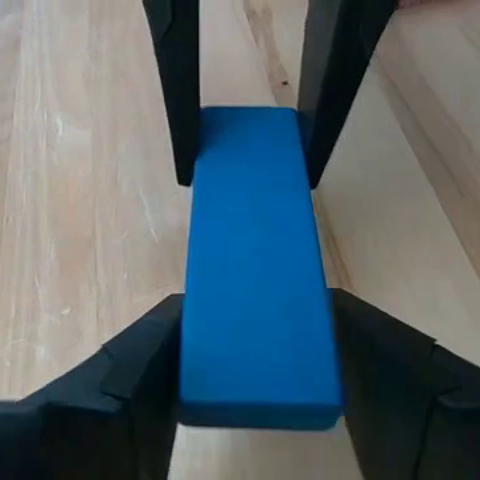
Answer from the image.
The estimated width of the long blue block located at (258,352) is 3 cm.
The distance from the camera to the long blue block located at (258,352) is 8 cm.
